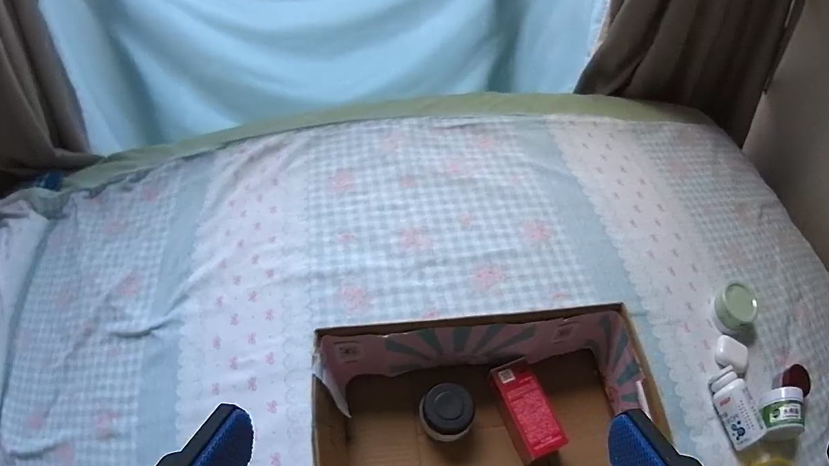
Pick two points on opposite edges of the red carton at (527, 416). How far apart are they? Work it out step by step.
True size ≈ 5.0 cm
Opposite edges: (506, 427), (550, 405)
Size in pixels = √((550 - 506)² + (427 - 405)²) = 49 px
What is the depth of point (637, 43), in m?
0.716
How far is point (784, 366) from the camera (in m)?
0.470
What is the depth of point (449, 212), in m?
0.598
